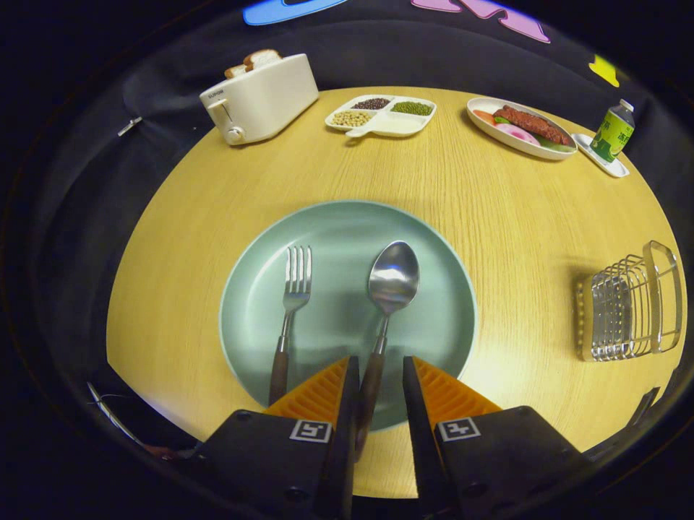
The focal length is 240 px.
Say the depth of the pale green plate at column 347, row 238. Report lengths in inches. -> 8.4 inches
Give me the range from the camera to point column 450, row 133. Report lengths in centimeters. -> 28.3 centimeters
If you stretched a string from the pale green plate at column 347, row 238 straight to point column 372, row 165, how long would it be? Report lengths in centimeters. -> 12.8 centimeters
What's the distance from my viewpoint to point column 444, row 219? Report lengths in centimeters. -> 21.3 centimeters
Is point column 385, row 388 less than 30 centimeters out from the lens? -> Yes
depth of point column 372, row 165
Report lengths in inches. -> 10.6 inches
